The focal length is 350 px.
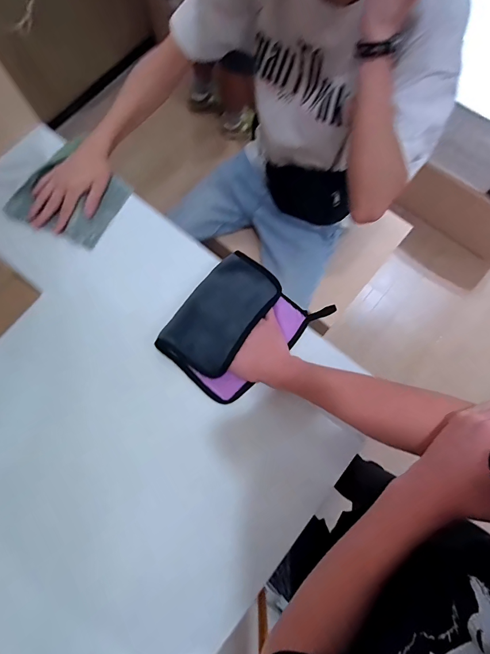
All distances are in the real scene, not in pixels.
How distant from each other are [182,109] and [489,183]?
126.1 cm

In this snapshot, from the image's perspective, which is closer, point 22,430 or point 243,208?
point 22,430

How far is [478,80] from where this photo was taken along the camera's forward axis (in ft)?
4.417

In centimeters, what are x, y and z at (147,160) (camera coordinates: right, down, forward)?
(-45.6, -77.9, 166.0)

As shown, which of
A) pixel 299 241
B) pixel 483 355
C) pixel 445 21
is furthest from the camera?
pixel 483 355

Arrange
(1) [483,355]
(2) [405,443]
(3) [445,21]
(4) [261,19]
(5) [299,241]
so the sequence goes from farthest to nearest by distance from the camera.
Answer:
(1) [483,355]
(5) [299,241]
(4) [261,19]
(3) [445,21]
(2) [405,443]

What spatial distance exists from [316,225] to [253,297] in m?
0.428

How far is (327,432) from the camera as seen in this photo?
1.722 ft

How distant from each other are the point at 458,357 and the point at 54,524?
58.89 inches

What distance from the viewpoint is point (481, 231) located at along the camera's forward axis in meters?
1.350

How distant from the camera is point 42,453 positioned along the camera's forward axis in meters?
0.506

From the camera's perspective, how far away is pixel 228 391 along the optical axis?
52.1 centimetres

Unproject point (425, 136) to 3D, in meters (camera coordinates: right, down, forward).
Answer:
(0.281, -0.296, 0.553)

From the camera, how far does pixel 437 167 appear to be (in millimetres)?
1274

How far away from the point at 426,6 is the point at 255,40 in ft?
0.888

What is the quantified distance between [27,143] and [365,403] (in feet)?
2.280

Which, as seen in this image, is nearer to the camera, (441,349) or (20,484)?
(20,484)

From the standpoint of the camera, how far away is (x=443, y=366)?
1477mm

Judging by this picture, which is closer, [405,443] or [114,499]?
[405,443]

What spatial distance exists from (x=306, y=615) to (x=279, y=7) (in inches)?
31.30

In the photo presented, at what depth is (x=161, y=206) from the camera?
5.858 feet

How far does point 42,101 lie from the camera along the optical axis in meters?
1.451

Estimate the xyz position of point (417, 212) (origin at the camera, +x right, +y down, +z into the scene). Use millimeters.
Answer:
(737, -489, 1512)
